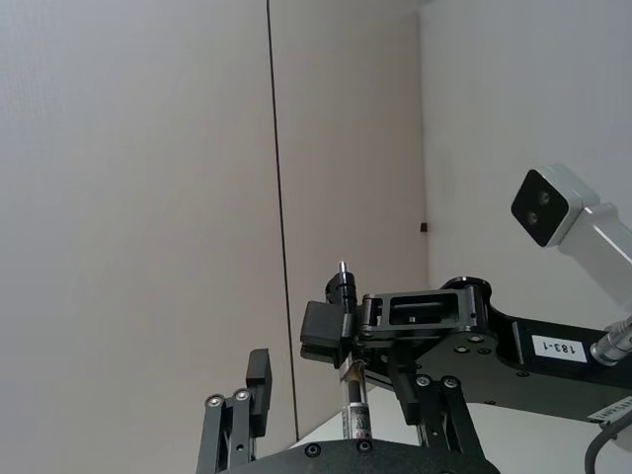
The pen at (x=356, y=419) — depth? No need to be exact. 6 inches
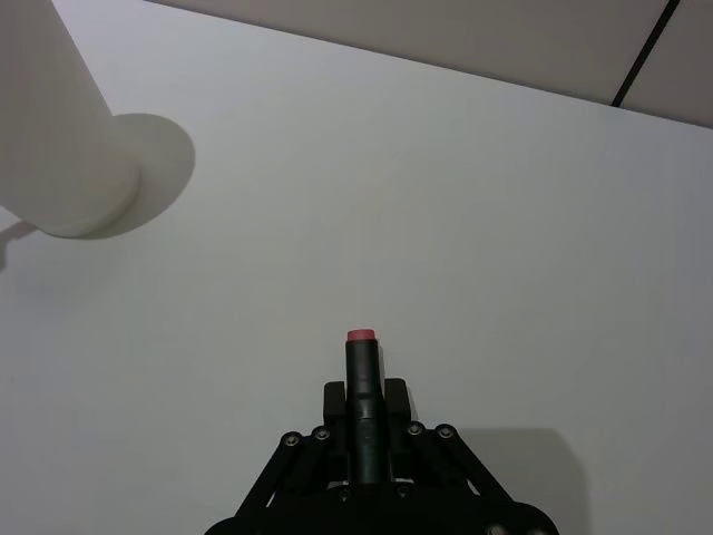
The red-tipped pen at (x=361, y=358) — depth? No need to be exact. 7 inches
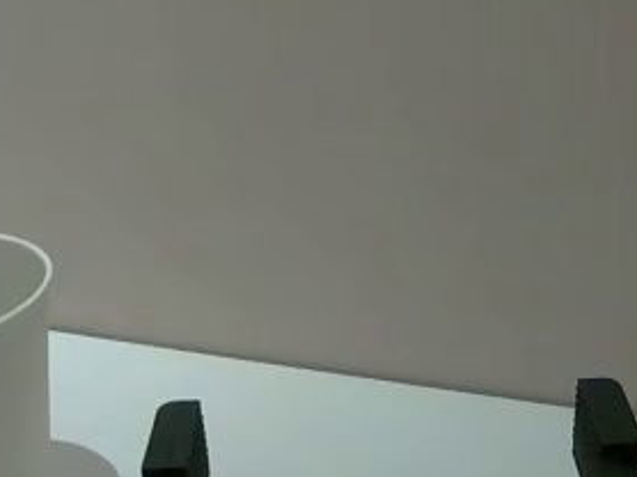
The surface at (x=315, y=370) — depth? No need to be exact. 19 inches
